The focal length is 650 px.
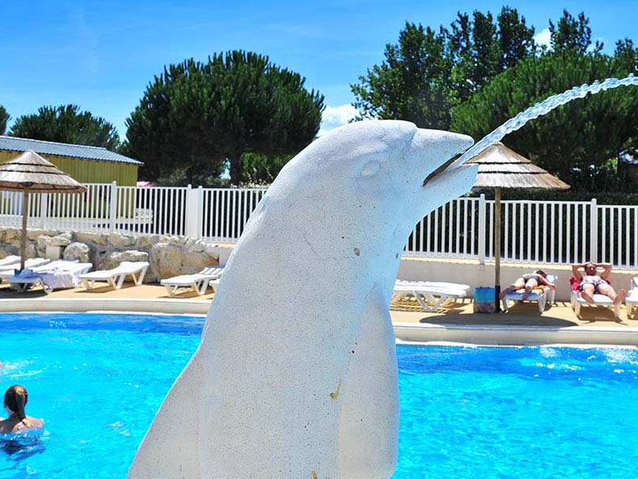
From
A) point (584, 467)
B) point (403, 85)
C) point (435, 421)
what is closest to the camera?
point (584, 467)

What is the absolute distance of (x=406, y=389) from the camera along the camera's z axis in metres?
7.13

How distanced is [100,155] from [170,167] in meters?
3.54

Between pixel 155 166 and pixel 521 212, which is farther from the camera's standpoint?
pixel 155 166

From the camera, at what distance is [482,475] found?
474 cm

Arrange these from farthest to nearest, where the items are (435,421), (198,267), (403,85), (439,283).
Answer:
1. (403,85)
2. (198,267)
3. (439,283)
4. (435,421)

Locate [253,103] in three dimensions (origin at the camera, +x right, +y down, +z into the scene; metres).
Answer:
(-3.08, -6.44, 31.00)

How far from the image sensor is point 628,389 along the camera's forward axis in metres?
6.94

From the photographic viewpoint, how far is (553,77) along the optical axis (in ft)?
70.0

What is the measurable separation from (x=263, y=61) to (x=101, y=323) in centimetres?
2565

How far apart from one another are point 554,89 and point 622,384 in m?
16.1

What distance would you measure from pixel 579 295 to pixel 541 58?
1521 centimetres

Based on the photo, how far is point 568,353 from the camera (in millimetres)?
8271

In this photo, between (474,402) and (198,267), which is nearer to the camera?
(474,402)

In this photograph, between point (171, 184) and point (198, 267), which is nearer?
point (198, 267)

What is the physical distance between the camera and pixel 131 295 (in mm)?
12661

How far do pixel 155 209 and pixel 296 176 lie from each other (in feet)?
45.0

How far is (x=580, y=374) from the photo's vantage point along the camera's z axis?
24.8 feet

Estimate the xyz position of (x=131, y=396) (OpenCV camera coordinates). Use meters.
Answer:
(-2.03, 1.70, 7.25)

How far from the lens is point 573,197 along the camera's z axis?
19.7 meters

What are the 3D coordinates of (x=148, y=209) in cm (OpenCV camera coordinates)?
(-392, -69, 1543)

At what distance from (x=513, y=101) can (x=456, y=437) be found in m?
17.6

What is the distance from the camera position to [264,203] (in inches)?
90.9
